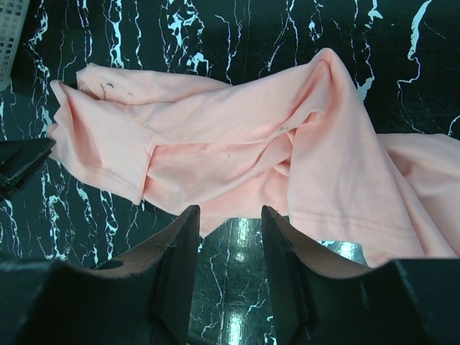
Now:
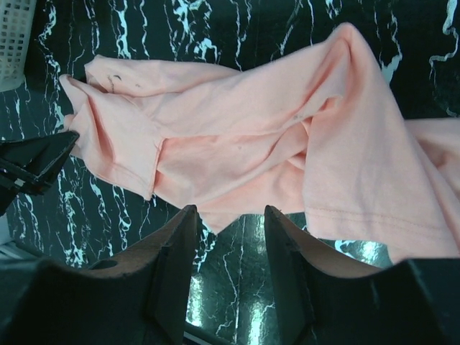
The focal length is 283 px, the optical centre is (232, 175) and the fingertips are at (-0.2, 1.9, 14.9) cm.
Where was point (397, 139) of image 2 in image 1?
[370, 150]
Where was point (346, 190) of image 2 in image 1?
[326, 195]
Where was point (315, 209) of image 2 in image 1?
[298, 212]
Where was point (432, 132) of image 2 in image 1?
[399, 145]
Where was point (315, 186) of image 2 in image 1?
[299, 191]
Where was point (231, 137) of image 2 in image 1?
[220, 145]
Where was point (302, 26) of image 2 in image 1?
[287, 46]
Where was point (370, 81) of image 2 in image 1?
[347, 99]
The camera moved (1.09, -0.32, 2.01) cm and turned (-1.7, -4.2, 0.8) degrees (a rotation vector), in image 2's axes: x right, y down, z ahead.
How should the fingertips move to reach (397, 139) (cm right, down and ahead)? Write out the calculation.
Same point in image 1: (370, 150)
Lens distortion: small
Without the rotation = (370, 150) rotated by (1.7, 4.2, -0.8) degrees = (397, 138)
Disparity in y = 138 − 139 = -1 px, too small to triangulate
Estimated depth ≈ 21.8 cm
Right of the camera ≈ 12.9 cm
Down from the camera ≈ -2.8 cm
Offset = (right, down, depth) − fingertips = (12.9, -2.8, 21.8) − (-0.2, 1.9, 14.9) = (13.1, -4.7, 6.9) cm
Is that point where the fingertips would close? no
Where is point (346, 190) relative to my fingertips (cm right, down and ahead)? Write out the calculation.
Same point in image 1: (326, 195)
Lens distortion: small
Without the rotation = (326, 195) rotated by (1.7, 4.2, -0.8) degrees = (350, 186)
Disparity in x = 350 − 346 = 4 px, too small to triangulate
Estimated depth ≈ 23.5 cm
Right of the camera = (x − centre x) × depth ÷ focal length = (346 − 232) × 23.5 ÷ 283 = 9.5 cm
Down from the camera = (y − centre y) × depth ÷ focal length = (190 − 175) × 23.5 ÷ 283 = 1.2 cm
Offset = (right, down, depth) − fingertips = (9.5, 1.2, 23.5) − (-0.2, 1.9, 14.9) = (9.7, -0.7, 8.6) cm
Is that point where the fingertips would close? no
